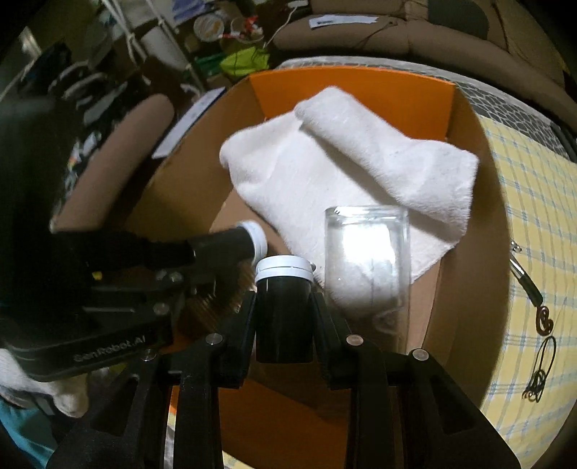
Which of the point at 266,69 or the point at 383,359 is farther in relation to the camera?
the point at 266,69

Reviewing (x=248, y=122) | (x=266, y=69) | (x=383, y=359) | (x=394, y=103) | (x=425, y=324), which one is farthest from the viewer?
(x=266, y=69)

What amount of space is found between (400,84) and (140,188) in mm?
778

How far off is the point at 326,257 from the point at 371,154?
80 mm

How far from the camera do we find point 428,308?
0.141 m

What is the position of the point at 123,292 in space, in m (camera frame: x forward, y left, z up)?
(0.076, 0.069, -0.023)

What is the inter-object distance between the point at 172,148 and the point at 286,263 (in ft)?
2.275

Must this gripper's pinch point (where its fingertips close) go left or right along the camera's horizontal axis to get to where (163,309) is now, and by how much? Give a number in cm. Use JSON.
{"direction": "left", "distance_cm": 5.0}

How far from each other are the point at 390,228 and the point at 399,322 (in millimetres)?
66

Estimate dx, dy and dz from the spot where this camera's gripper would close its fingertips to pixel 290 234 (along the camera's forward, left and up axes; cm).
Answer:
(3.8, -0.4, 4.0)

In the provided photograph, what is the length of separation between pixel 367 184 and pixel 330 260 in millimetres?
71

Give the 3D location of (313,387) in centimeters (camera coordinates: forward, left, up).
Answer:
(14.1, -2.3, -11.3)

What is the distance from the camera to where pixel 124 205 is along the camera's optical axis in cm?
59.4

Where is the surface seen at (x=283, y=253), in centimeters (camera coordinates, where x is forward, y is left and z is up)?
(19.7, 0.0, -1.3)

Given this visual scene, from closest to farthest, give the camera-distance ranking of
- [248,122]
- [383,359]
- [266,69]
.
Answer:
[383,359] < [248,122] < [266,69]

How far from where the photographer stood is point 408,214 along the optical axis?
140mm

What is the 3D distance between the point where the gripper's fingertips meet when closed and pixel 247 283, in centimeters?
5.3

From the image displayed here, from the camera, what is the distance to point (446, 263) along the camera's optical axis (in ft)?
0.460

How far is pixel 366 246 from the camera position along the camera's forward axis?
0.143 meters

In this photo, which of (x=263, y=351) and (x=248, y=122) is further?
(x=248, y=122)

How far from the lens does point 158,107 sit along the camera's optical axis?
1.961 feet

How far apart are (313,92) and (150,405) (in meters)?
0.275

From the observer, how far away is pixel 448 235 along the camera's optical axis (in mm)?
128

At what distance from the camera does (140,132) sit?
567mm

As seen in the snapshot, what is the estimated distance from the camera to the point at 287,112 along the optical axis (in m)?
0.243

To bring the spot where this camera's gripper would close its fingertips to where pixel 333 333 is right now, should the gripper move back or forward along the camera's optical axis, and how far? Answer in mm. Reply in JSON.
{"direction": "back", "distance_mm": 48}

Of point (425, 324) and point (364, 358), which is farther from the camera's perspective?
point (425, 324)
